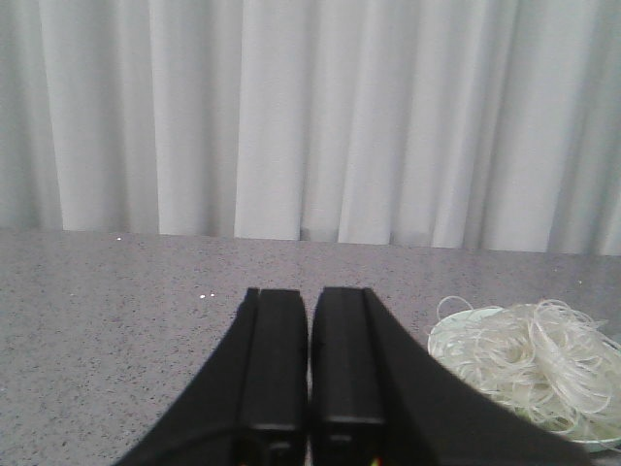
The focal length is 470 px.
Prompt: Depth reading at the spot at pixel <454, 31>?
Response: 0.654 m

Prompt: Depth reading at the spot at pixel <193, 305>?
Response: 0.545 m

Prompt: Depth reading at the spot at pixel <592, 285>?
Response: 0.626 m

